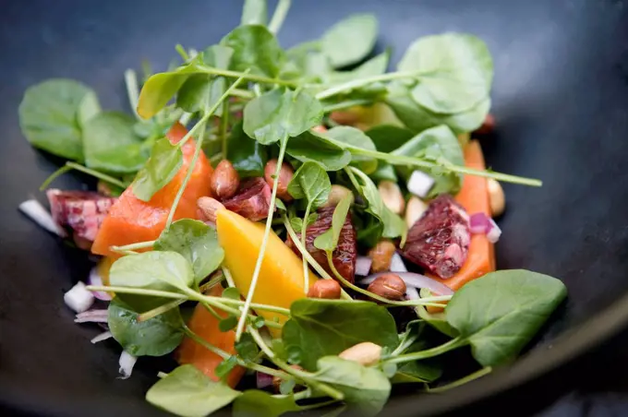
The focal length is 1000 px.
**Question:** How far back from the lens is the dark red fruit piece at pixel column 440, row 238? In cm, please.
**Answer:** 32.8

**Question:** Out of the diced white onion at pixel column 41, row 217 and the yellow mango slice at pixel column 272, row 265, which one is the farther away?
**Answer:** diced white onion

